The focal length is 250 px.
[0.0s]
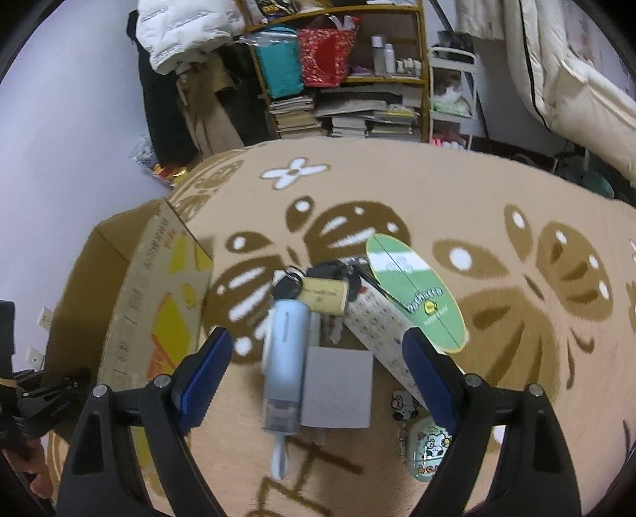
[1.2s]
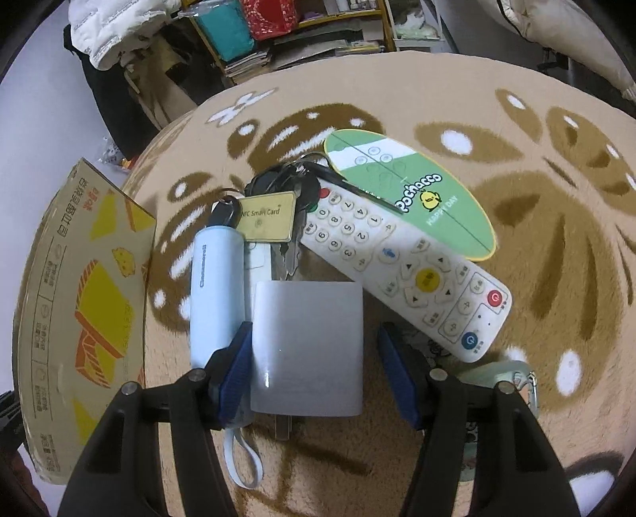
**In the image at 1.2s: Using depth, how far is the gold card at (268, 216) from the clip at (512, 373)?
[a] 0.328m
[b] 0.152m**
b

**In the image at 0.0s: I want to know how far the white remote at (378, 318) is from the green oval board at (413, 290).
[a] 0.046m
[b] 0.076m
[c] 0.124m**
a

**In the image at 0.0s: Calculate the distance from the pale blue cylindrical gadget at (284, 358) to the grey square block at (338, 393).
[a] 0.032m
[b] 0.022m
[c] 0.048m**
c

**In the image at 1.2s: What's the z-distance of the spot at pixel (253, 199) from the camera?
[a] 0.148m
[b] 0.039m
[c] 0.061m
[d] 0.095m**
a

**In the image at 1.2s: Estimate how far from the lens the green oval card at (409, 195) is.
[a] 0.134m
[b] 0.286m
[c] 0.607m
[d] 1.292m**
a

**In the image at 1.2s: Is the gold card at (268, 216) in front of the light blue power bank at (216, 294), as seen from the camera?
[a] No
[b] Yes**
a

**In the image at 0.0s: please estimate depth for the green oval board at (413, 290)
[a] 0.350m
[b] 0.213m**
b

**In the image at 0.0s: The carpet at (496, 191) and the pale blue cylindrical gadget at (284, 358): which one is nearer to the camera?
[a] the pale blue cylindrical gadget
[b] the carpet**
a

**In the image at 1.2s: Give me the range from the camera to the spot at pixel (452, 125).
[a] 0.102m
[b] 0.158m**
b

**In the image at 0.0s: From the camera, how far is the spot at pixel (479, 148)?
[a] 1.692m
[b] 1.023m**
b

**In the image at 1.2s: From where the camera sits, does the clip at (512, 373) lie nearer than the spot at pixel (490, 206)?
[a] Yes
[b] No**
a

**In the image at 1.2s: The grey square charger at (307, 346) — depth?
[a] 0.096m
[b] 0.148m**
a

